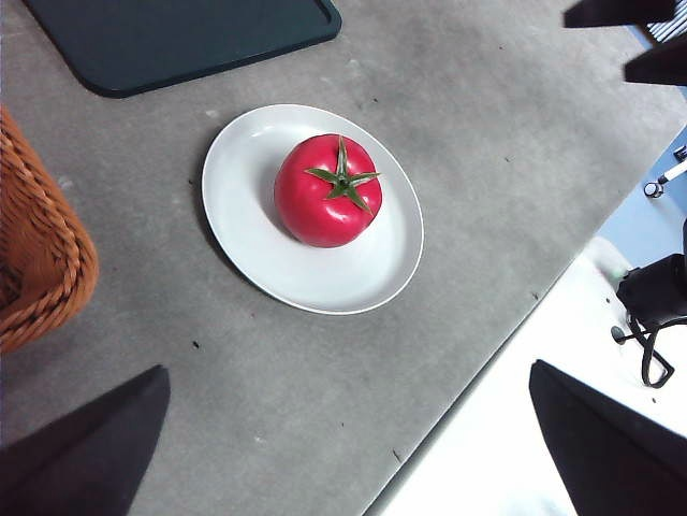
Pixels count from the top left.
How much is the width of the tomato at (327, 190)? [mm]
Just about 84 millimeters.
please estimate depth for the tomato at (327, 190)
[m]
0.341 meters.
